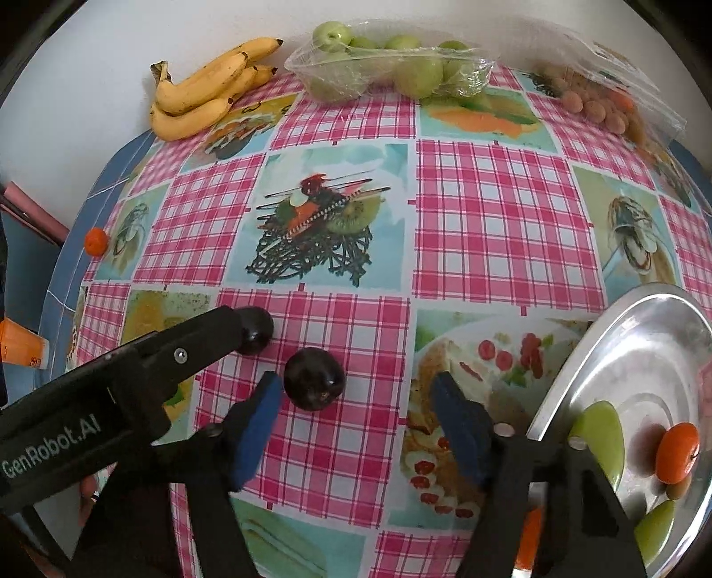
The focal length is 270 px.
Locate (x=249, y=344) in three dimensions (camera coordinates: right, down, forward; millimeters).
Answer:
(-54, 20, 132)

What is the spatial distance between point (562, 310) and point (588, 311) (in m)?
0.021

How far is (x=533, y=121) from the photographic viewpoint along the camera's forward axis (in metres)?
0.158

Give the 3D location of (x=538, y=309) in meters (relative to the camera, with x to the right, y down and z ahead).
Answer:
(0.097, 0.002, 0.121)

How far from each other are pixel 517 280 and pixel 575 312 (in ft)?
0.134

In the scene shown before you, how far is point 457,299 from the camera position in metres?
0.132

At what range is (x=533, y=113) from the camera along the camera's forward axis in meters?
0.165

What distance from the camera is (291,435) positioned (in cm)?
12.8

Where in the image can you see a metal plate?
[623,334]

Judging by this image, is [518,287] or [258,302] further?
[258,302]

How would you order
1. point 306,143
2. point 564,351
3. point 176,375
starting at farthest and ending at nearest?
point 306,143 > point 564,351 > point 176,375

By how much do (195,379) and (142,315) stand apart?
0.089 metres

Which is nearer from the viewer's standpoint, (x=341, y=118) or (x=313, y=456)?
(x=313, y=456)

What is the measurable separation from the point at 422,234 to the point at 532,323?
0.079 meters

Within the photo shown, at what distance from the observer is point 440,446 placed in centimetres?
11.3

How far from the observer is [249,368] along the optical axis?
14.4 centimetres

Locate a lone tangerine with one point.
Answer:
(96,241)

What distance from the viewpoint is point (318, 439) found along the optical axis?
0.125m

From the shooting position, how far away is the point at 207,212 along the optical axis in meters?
0.193
